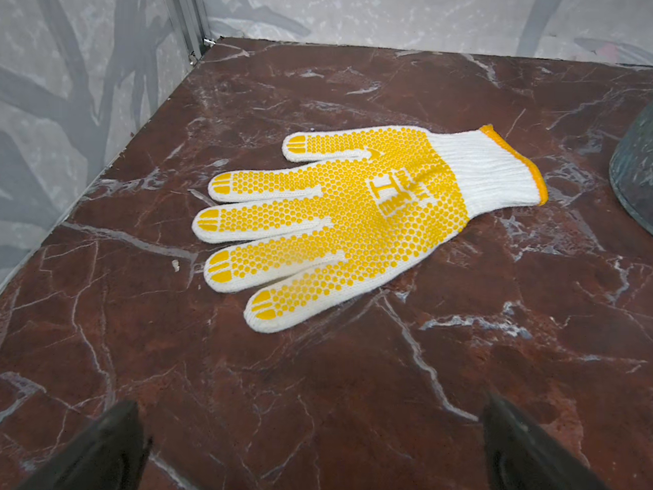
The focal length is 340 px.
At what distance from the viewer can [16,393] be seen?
0.550 ft

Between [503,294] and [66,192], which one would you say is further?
[66,192]

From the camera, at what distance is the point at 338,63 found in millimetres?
345

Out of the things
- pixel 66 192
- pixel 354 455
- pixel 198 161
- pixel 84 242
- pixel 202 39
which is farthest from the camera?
pixel 202 39

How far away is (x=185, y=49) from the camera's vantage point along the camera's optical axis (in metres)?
0.409

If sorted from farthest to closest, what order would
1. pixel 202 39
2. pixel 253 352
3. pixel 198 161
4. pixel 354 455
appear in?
pixel 202 39
pixel 198 161
pixel 253 352
pixel 354 455

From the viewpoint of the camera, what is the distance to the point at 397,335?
0.184 metres

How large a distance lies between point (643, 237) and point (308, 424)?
0.225m

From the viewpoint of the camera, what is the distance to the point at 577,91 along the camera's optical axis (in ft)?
1.007

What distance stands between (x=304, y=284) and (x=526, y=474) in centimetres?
12.8

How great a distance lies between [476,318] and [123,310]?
0.643ft

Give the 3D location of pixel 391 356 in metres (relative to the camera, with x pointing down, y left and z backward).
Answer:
(0.052, -0.032, -0.178)

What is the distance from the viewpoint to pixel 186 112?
301 millimetres

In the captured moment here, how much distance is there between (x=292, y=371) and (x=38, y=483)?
0.378 ft

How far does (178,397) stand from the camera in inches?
6.57

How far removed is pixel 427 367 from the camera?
175 millimetres

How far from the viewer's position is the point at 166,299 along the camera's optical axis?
0.196m

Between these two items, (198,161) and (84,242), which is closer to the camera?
(84,242)

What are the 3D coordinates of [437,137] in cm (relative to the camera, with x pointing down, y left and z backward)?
(-7.6, -8.2, -25.5)

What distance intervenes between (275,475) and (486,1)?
424mm

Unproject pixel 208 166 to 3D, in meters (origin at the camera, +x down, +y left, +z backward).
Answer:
(-0.058, 0.093, -0.259)

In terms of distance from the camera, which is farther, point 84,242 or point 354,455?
point 84,242

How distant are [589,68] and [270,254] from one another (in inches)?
13.82
